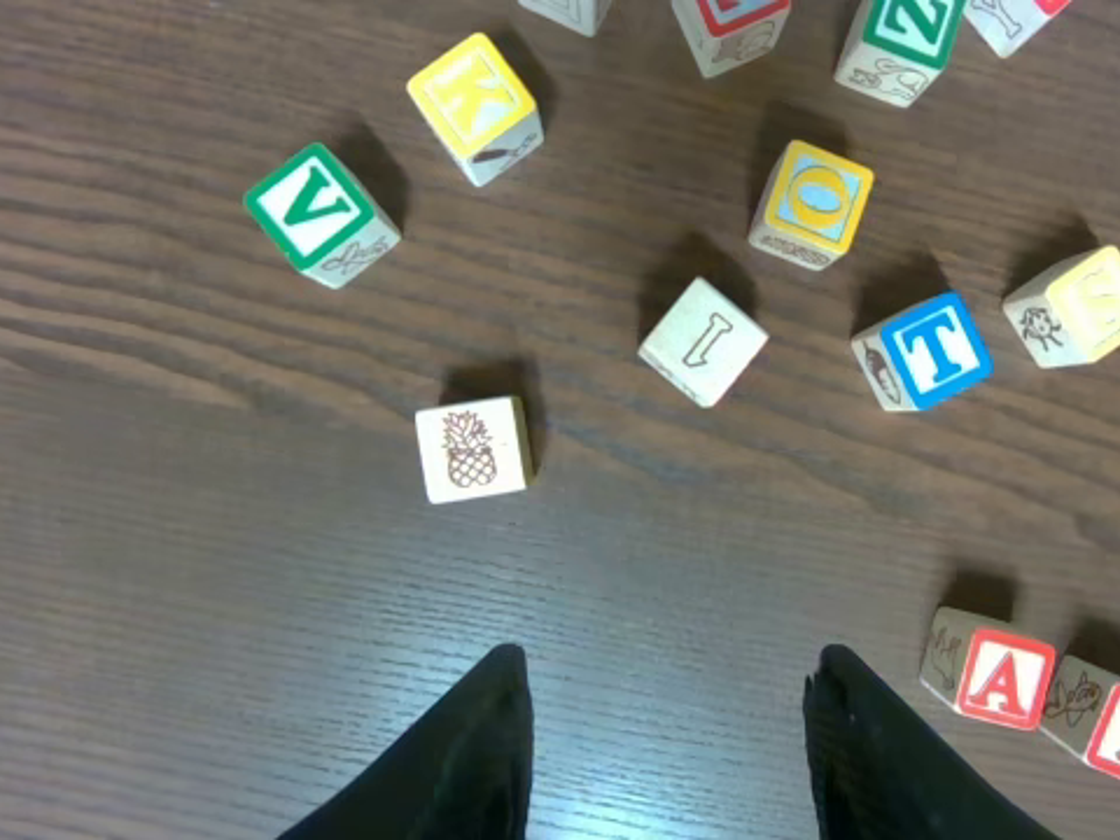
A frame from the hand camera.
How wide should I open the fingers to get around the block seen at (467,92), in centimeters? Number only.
3
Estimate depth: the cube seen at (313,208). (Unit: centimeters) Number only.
23
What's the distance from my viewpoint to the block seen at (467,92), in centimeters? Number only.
24
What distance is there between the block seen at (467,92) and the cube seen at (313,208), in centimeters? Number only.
6
